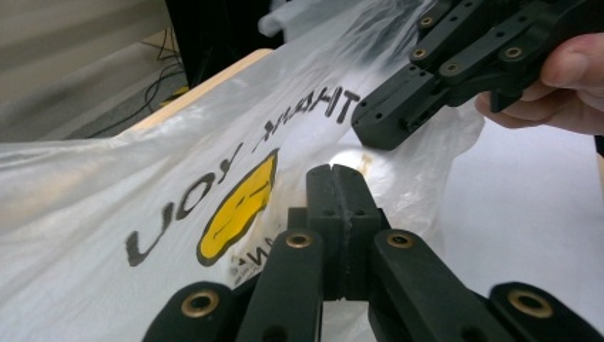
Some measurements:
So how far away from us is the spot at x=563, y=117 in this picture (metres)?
0.191m

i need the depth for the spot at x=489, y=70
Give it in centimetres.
13.1cm

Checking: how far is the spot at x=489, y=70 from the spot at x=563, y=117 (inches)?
4.1in

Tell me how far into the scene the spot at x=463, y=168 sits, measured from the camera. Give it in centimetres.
37.4cm

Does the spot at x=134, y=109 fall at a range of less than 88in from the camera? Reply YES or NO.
YES

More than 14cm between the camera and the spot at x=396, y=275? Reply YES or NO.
NO

